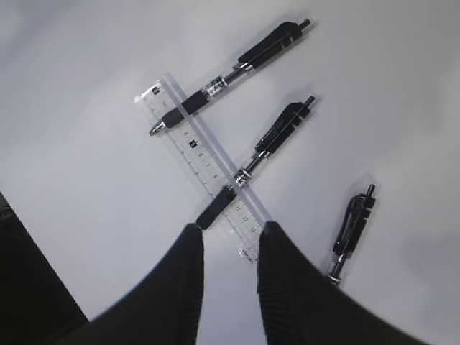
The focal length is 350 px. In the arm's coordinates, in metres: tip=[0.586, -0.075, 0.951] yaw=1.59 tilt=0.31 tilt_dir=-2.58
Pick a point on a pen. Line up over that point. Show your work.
Pen: pixel (288, 32)
Spot straight below the gripper: (255, 159)
Gap right in the picture ≈ 0.022 m
Gap up in the picture ≈ 0.093 m
Picture right, in the arm's axes = (cos(yaw), sin(yaw)) = (cos(1.59), sin(1.59)) = (-0.019, 1.000)
Picture up, in the arm's axes = (-sin(yaw), cos(yaw)) = (-1.000, -0.019)
Move = gap right × picture right + gap up × picture up = 0.022 × (-0.019, 1.000) + 0.093 × (-1.000, -0.019) = (-0.093, 0.020) m
Goal = tip + move = (0.586, -0.075) + (-0.093, 0.020) = (0.493, -0.055) m
Length of the move = √((-0.093)² + 0.020²) = 0.095 m
Lined up before the move (within 0.02 m)? 0.095 ≥ 0.02, so no
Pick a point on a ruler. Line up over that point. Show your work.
Ruler: pixel (210, 169)
Spot straight below the gripper: (255, 159)
Gap right in the picture ≈ -0.037 m
Gap up in the picture ≈ -0.009 m
Picture right, in the arm's axes = (cos(yaw), sin(yaw)) = (cos(1.59), sin(1.59)) = (-0.019, 1.000)
Picture up, in the arm's axes = (-sin(yaw), cos(yaw)) = (-1.000, -0.019)
Move = gap right × picture right + gap up × picture up = -0.037 × (-0.019, 1.000) + (-0.009) × (-1.000, -0.019) = (0.010, -0.037) m
Goal = tip + move = (0.586, -0.075) + (0.010, -0.037) = (0.596, -0.112) m
Length of the move = √(0.010² + (-0.037)²) = 0.038 m
Lined up before the move (within 0.02 m)? 0.038 ≥ 0.02, so no
